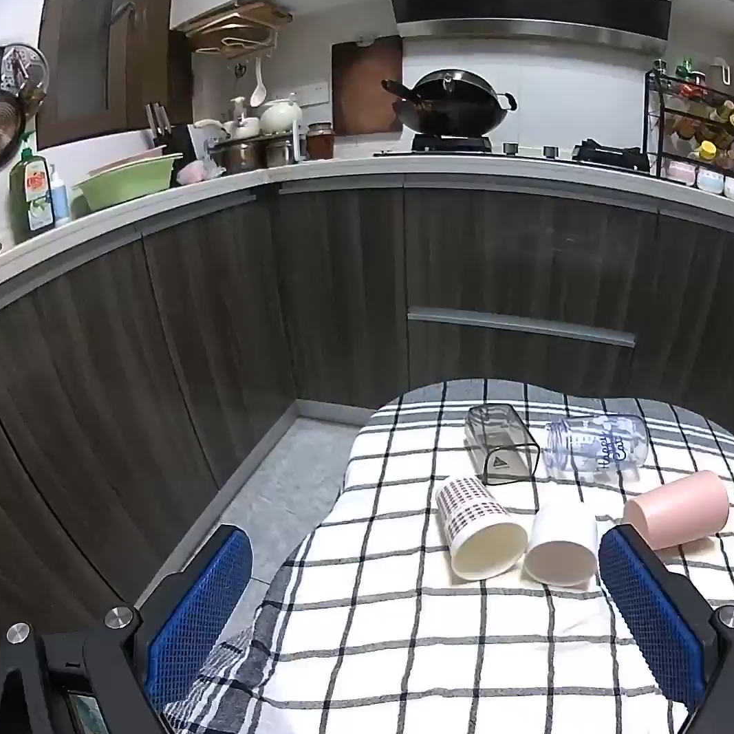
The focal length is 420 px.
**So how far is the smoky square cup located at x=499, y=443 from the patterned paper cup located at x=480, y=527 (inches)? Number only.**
8.3

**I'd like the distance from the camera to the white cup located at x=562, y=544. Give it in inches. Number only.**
13.1

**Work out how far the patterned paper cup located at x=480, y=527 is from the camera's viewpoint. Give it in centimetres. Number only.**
34.4

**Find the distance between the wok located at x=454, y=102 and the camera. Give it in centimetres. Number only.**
87.0

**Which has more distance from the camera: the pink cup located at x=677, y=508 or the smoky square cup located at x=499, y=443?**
smoky square cup

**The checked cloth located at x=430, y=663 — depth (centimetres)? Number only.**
30.1

